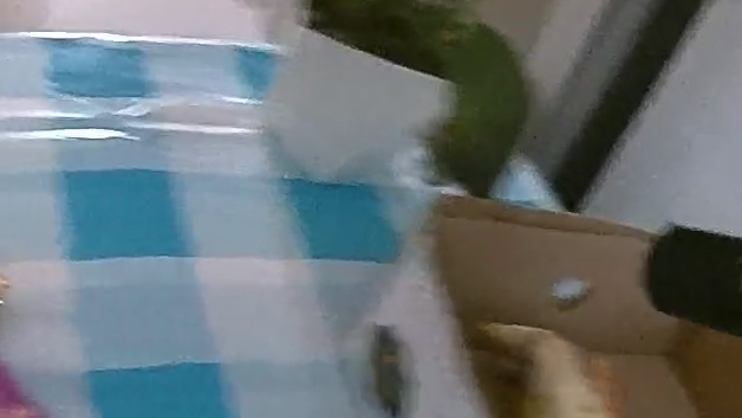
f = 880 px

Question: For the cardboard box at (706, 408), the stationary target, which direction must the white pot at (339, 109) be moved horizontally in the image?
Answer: right

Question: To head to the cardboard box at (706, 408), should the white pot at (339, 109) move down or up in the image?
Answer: down

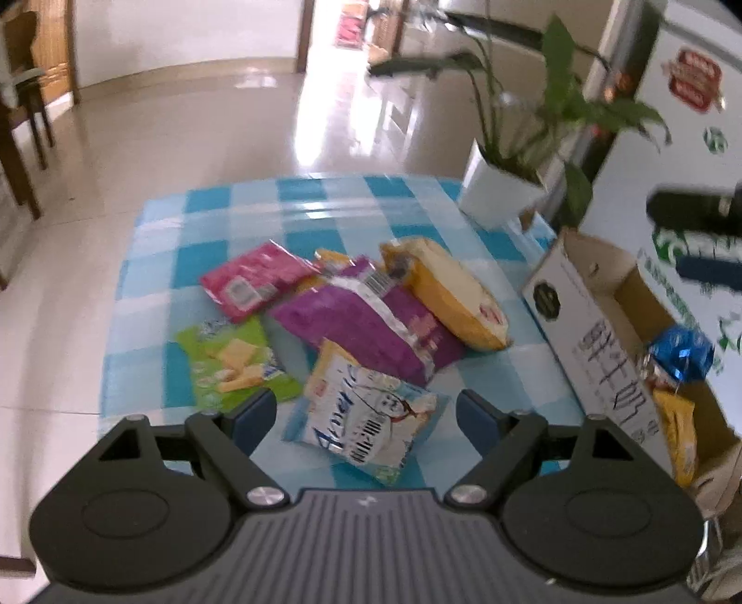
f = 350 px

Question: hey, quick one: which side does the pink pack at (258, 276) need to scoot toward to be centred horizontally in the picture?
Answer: right

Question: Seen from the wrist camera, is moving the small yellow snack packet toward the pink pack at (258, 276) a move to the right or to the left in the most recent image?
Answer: left

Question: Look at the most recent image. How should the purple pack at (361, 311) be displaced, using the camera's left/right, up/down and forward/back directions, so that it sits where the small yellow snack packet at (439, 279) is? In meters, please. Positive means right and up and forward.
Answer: (+0.055, +0.022, +0.011)

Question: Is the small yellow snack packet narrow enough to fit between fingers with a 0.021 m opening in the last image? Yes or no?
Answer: No

